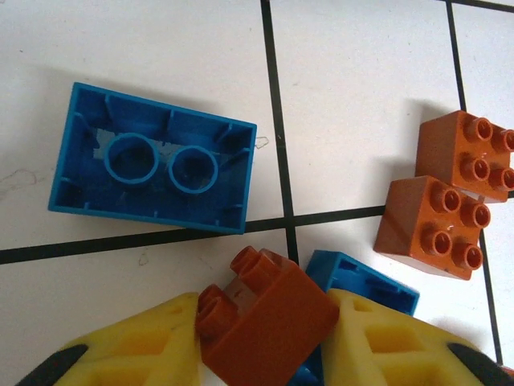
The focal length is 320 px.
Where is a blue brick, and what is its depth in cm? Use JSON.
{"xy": [141, 160], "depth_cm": 9.1}
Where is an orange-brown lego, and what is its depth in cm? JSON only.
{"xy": [261, 326], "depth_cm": 7.0}
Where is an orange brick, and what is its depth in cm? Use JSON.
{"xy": [464, 150], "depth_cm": 12.5}
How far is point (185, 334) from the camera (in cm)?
6.8
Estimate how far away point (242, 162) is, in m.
0.092
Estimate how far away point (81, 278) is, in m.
0.094
